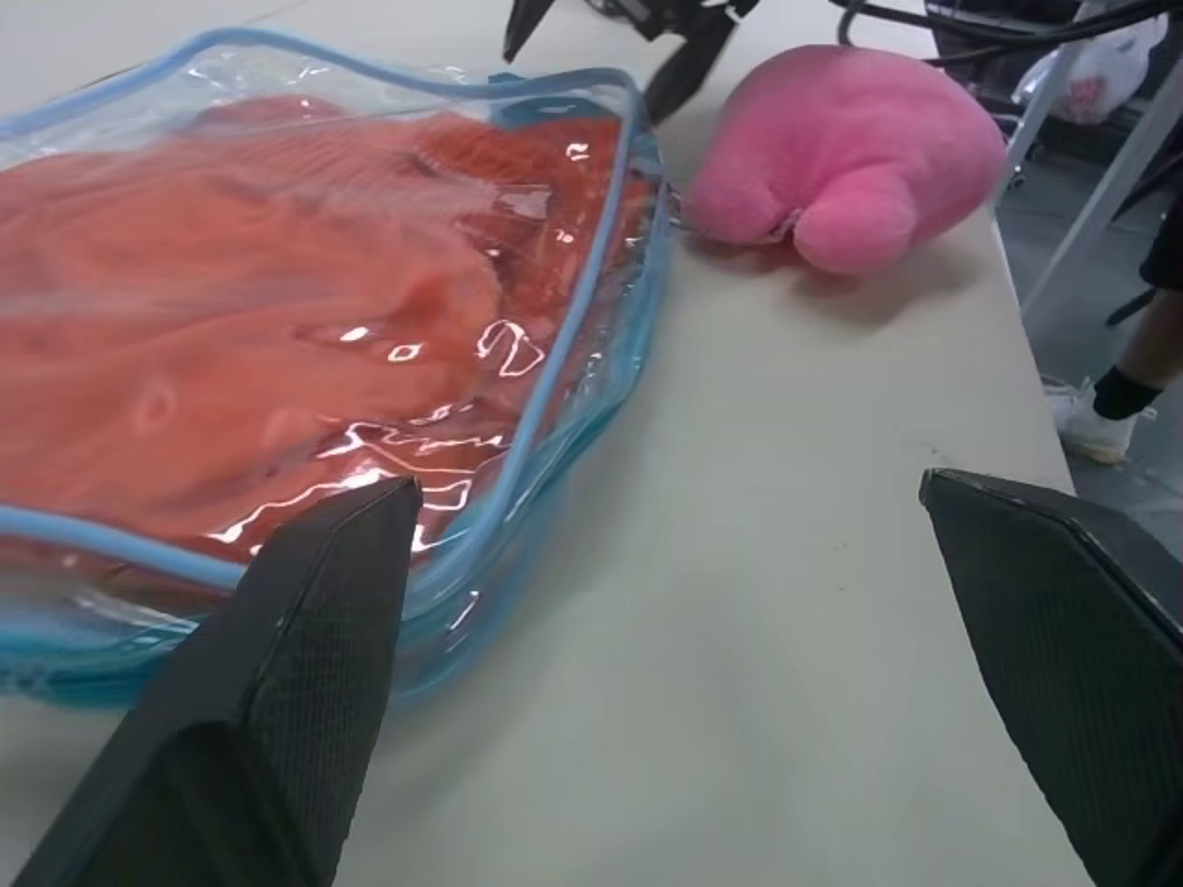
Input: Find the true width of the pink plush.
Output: roughly 9.9 cm
